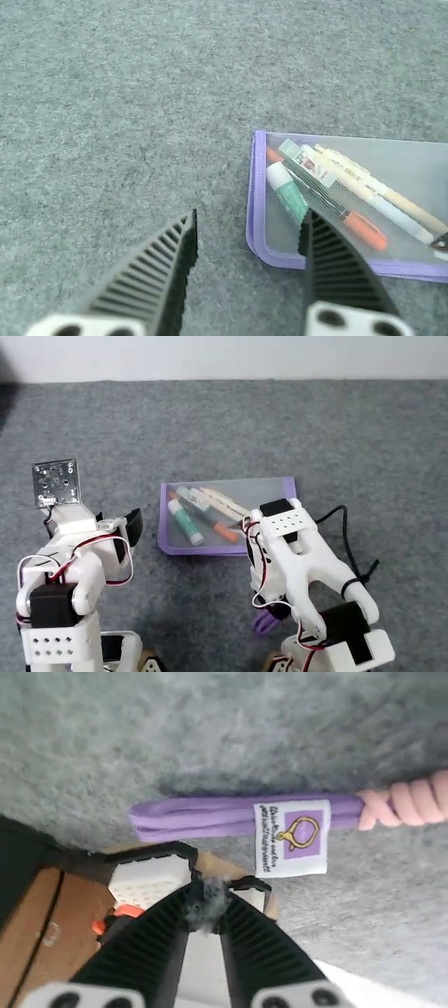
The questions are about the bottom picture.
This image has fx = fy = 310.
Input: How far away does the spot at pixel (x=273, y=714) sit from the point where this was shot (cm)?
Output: 10.1 cm
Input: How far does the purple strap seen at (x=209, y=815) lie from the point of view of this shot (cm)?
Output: 13.2 cm
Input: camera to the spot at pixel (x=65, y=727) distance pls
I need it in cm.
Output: 12.1 cm
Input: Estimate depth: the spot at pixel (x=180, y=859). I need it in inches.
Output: 7.2 in
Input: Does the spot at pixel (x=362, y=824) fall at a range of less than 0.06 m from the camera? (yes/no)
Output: no
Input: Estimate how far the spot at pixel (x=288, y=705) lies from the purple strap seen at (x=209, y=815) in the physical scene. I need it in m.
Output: 0.053 m
